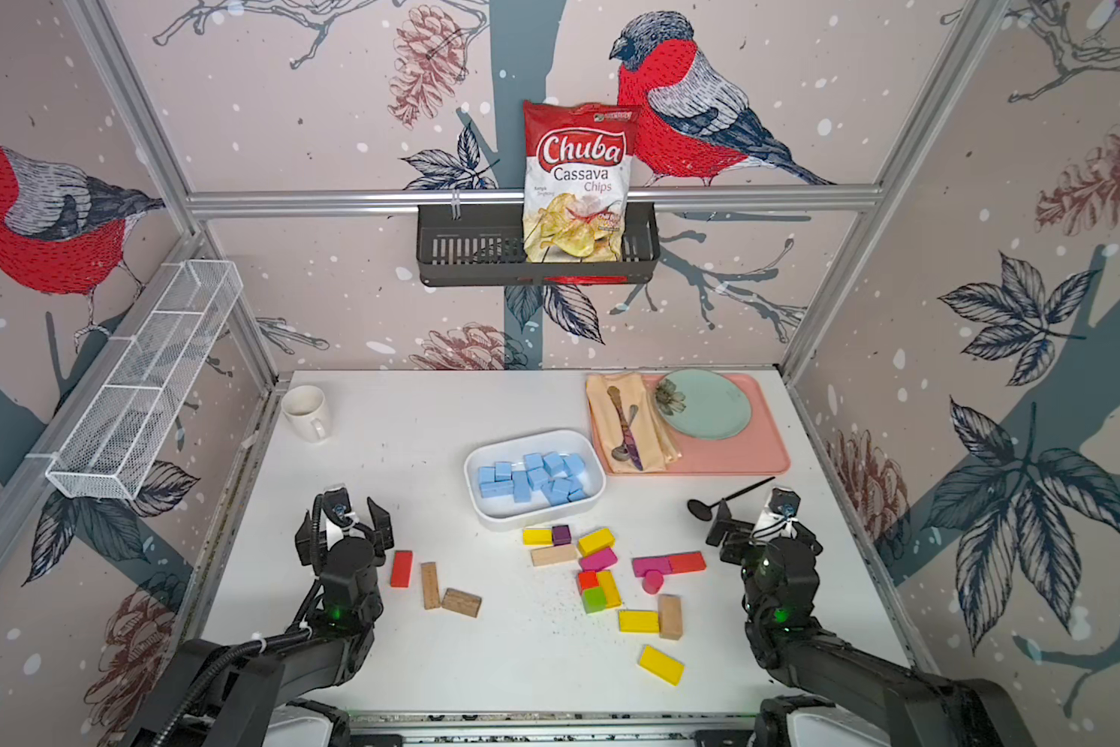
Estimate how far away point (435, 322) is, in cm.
117.8
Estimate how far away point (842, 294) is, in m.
1.074
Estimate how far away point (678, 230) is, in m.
1.027
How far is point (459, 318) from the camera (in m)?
1.174
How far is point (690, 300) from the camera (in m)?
1.142
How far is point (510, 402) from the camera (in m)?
1.155
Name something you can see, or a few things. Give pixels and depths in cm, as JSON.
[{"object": "Chuba cassava chips bag", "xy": [576, 193], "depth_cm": 86.4}, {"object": "wooden block", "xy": [670, 606], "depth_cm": 86.8}, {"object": "green ceramic plate", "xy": [704, 405], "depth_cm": 115.0}, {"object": "red block", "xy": [688, 561], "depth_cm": 92.2}, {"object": "green block", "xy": [594, 597], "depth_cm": 88.6}, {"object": "white ceramic mug", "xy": [302, 405], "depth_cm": 107.5}]
